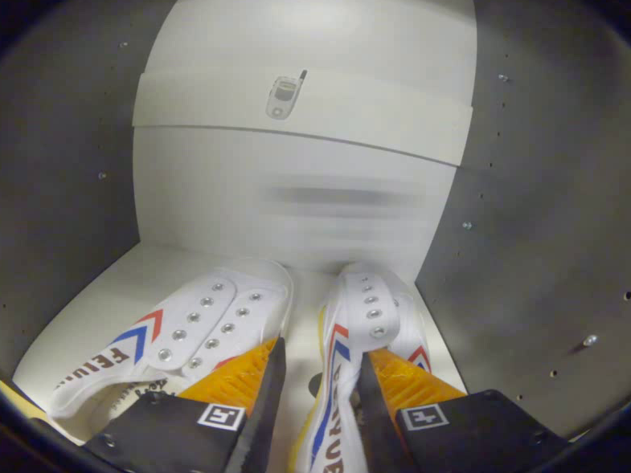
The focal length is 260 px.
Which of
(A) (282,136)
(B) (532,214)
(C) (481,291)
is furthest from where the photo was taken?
(A) (282,136)

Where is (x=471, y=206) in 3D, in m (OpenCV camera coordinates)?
(0.129, -0.029, 0.191)

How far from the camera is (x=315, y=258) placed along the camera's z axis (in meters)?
0.268

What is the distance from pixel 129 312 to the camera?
165mm

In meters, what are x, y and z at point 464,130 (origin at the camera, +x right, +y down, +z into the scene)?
(0.136, -0.114, 0.198)

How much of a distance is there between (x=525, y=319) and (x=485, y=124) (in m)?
0.176

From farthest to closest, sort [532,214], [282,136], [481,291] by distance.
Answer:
[282,136]
[481,291]
[532,214]

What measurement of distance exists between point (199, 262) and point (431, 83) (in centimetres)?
30.2

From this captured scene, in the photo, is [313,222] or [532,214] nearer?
[532,214]

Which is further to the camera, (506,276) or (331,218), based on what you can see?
(331,218)

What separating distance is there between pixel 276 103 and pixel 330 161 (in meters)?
0.077

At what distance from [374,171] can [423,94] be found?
96 millimetres

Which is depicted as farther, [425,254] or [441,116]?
[425,254]

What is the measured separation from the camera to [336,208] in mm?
243

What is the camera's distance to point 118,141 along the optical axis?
7.65 inches

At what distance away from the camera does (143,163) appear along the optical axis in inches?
8.95

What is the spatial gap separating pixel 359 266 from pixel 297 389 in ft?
0.504

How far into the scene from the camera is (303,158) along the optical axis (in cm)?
22.3

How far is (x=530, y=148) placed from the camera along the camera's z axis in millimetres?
120

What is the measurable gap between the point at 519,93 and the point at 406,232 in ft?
0.605

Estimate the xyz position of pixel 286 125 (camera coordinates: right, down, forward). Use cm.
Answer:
(-2.6, -11.0, 21.0)

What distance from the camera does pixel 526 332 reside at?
0.106 meters

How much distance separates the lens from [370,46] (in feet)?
0.561
